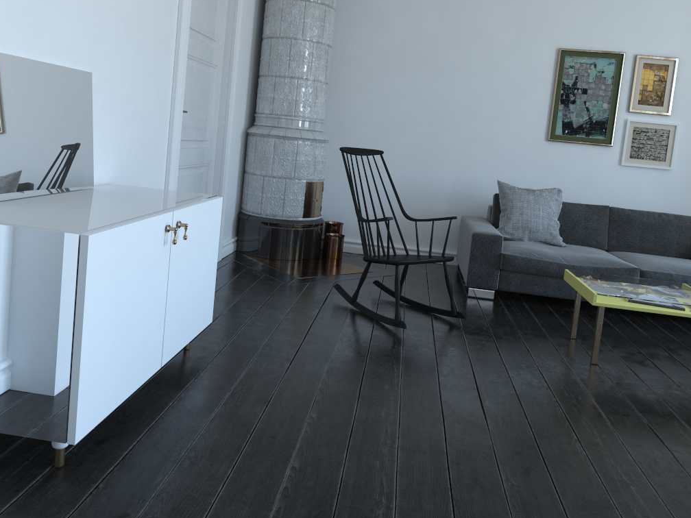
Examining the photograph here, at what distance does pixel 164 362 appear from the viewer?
2.42 m

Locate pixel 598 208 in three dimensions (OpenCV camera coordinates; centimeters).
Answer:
(210, -42, 500)

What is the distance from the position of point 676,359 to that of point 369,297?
188 centimetres

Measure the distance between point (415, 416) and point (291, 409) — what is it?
495 millimetres

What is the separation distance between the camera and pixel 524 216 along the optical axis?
4.74m

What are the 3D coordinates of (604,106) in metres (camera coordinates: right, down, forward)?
(2.27, -1.33, 5.17)

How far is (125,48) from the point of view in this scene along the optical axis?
9.24ft

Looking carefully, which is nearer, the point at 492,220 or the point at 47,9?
the point at 47,9

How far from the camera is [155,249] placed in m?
2.16

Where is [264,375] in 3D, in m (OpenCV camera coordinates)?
(-0.36, 0.51, 2.72)

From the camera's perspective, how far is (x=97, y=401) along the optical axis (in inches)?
75.0

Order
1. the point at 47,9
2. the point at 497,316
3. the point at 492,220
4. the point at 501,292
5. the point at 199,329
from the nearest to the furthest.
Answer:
the point at 47,9 < the point at 199,329 < the point at 497,316 < the point at 501,292 < the point at 492,220

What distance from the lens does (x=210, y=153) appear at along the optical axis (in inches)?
175

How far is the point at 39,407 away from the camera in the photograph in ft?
5.90

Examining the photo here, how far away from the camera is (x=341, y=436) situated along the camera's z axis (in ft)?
7.46

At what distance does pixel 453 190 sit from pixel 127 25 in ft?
11.1

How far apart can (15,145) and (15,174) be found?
102 millimetres

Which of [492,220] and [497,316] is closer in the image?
[497,316]

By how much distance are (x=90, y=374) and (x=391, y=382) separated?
1.37 m

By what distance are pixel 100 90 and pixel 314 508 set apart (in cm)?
197

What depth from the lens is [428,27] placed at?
17.1ft

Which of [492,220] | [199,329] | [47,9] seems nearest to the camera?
[47,9]
